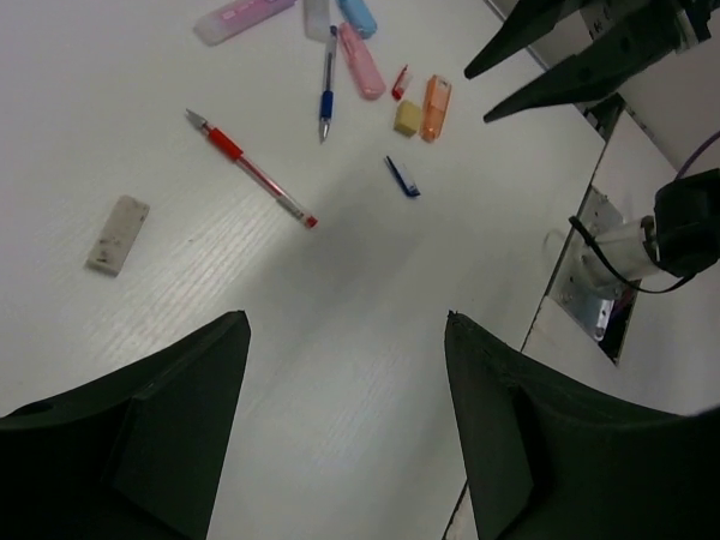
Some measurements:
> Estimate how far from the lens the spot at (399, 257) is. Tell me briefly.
In this image, the depth of the spot at (399, 257) is roughly 17.5 in.
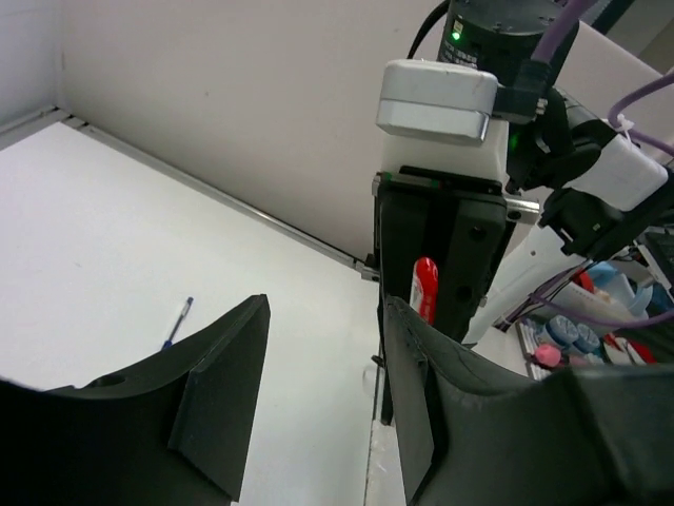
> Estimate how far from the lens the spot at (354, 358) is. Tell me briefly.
In this image, the depth of the spot at (354, 358) is roughly 27.4 in.
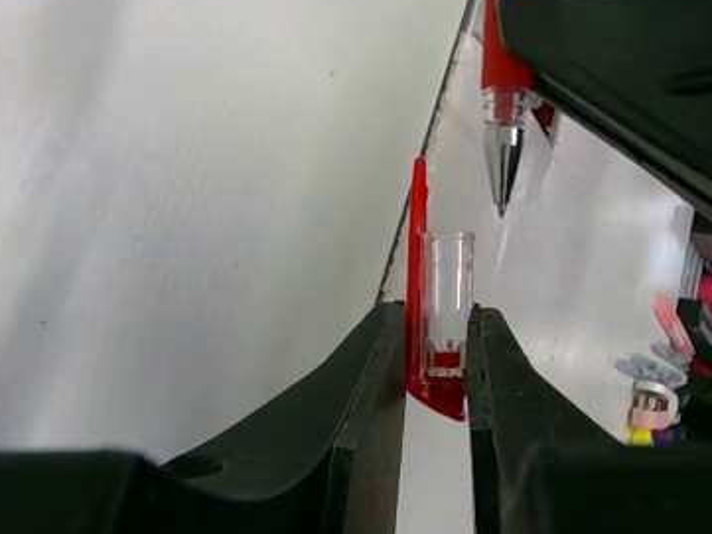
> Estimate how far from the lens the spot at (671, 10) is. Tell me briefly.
In this image, the depth of the spot at (671, 10) is roughly 5.3 in.
